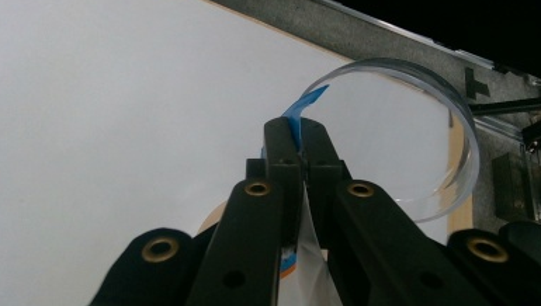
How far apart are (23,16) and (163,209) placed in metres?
0.239

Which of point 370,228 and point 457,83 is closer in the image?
point 370,228

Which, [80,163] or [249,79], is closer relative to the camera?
[80,163]

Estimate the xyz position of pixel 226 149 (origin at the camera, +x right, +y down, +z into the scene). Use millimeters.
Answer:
(-40, -3, 280)

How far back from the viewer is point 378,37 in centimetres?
139.0

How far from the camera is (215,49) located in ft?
1.071

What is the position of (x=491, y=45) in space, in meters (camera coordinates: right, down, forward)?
(0.938, -0.457, 1.278)

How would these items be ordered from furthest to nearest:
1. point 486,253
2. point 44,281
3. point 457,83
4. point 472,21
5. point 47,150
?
point 457,83
point 472,21
point 47,150
point 44,281
point 486,253

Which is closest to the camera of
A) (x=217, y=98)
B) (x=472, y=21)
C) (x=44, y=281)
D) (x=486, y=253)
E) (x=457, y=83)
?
(x=486, y=253)

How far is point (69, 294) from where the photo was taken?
0.677 ft

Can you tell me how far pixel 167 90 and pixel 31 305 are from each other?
19.4 centimetres

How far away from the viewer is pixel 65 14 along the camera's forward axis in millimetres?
302

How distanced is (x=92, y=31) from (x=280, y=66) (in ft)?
0.636

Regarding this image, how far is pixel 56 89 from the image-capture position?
0.267 metres

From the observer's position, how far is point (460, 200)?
12.5cm

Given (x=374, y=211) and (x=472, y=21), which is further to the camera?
(x=472, y=21)

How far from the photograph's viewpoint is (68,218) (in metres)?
0.226

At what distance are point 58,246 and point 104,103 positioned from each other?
124 millimetres

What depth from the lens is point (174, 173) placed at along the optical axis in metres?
0.259

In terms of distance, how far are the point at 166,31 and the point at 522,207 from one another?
1467 millimetres

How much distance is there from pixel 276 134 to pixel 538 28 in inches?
59.71

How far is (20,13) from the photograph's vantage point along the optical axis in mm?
290

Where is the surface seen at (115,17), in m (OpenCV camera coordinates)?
(-0.161, -0.141, 0.314)
